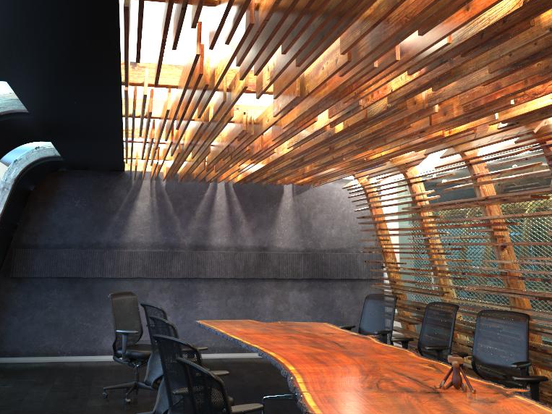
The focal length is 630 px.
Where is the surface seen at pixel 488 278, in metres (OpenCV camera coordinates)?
(2.93, 0.95, 9.16)

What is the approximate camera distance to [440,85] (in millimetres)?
4354

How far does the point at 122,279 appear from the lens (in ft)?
36.3

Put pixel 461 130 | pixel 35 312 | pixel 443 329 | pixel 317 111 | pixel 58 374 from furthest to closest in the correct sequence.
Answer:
1. pixel 35 312
2. pixel 58 374
3. pixel 443 329
4. pixel 461 130
5. pixel 317 111

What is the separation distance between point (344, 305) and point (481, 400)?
283 inches

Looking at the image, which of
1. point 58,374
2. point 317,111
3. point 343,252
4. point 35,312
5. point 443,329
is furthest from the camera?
point 343,252

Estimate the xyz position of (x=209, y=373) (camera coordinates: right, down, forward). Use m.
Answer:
(-0.33, 0.80, 3.33)

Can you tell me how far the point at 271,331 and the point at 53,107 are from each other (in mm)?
3991

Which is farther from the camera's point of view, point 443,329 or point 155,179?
point 155,179

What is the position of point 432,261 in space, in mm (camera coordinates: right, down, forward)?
(2083, 703, 8800)

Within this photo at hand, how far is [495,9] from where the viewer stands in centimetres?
303

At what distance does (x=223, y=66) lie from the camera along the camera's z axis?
397 centimetres

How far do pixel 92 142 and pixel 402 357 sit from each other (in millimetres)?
4266

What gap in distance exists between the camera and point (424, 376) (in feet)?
18.3

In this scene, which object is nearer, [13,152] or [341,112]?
[341,112]

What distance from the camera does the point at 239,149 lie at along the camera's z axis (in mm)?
7535

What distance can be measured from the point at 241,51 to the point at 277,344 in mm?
4221

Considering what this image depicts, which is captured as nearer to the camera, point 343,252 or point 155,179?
point 155,179

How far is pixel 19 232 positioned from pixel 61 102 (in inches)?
231

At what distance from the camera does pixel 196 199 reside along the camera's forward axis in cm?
1140

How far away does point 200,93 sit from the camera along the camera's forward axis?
15.2 feet

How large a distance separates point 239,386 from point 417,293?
2709mm

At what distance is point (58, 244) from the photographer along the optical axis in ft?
35.6
